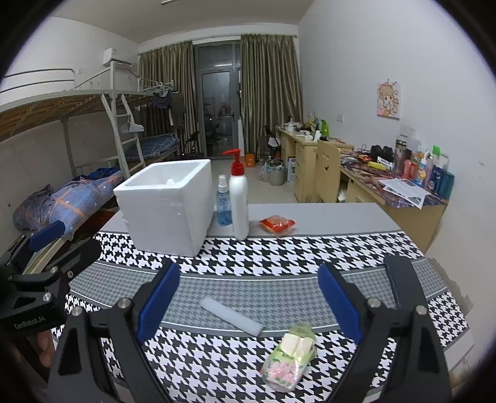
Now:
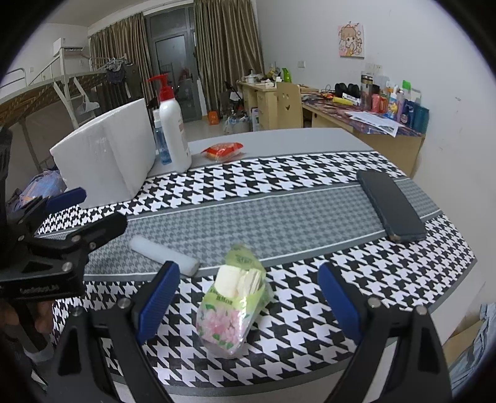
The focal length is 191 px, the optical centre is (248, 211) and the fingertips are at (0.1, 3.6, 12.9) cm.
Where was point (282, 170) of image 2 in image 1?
[326, 252]
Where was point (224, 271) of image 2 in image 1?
[288, 338]
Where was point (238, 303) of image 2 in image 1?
[297, 358]
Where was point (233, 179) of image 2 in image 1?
[287, 256]
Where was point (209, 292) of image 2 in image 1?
[276, 350]
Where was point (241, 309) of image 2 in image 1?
[298, 362]
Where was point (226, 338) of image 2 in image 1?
[285, 379]
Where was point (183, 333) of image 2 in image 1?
[249, 375]
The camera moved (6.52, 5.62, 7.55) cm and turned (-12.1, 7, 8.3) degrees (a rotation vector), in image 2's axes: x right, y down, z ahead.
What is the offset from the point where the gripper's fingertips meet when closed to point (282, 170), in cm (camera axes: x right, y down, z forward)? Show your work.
Same point in image 1: (326, 252)
Lens distortion: too large to triangulate
Depth ~ 33.5 cm
Right of the camera ~ 6.1 cm
Down from the camera ~ -7.4 cm
From the fingertips = (right, down, depth) - fingertips = (6.1, -7.4, 33.5) - (0.1, 3.6, 12.9) = (6.0, -11.0, 20.6) cm
Between the fingers? no
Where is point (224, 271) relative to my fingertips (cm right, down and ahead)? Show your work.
Same point in image 1: (288, 338)
Lens distortion: too large to triangulate
Depth ~ 16.0 cm
Right of the camera ~ -2.0 cm
Down from the camera ~ 5.3 cm
From the fingertips = (right, down, depth) - fingertips = (-2.0, 5.3, 16.0) - (0.1, 3.6, 12.9) = (-2.1, 1.7, 3.1) cm
Between the fingers? no
